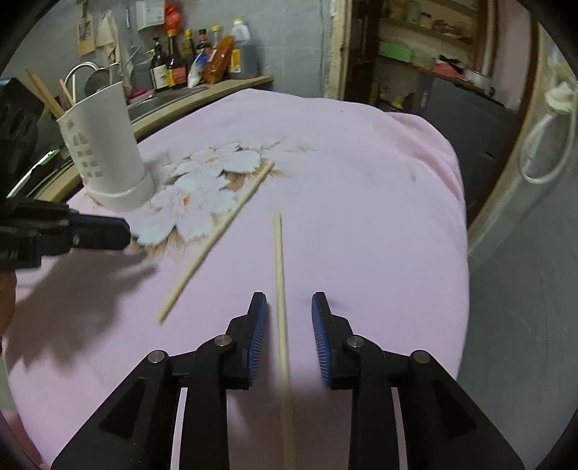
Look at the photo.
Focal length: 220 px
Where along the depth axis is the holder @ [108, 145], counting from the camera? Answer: Approximately 13.9 centimetres.
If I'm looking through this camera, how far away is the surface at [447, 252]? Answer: Approximately 14.9 centimetres.
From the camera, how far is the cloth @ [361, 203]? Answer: Approximately 19.1 centimetres.
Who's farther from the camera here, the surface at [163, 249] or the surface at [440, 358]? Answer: The surface at [163, 249].
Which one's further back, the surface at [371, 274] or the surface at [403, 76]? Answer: The surface at [403, 76].
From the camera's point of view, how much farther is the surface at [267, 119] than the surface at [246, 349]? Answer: Approximately 23.5 centimetres.
